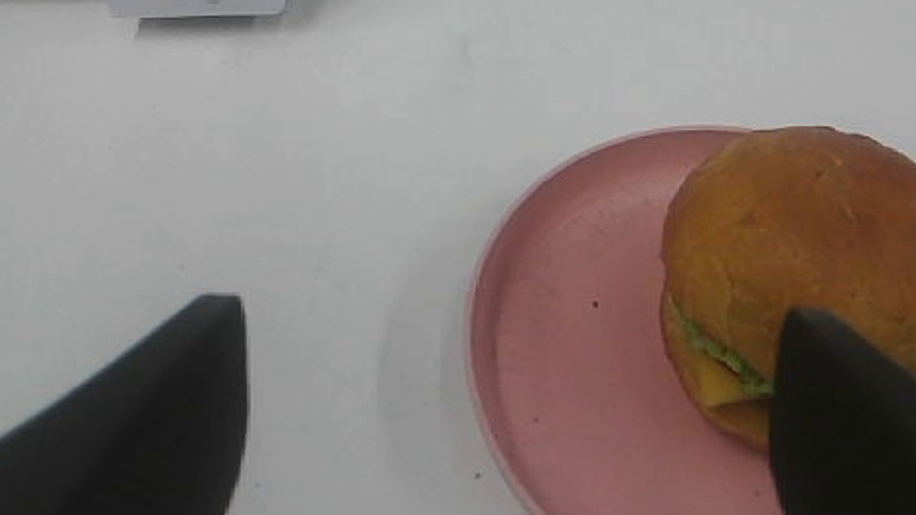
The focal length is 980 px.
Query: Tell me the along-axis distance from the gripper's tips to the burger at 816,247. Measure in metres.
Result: Roughly 0.129 m ahead of the tips.
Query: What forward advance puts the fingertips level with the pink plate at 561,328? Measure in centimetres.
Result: 23.0 cm from the fingertips.
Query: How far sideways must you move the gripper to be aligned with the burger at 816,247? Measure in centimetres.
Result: Just about 8.1 cm right.
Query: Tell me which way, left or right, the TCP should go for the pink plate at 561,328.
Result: I'm going with right.
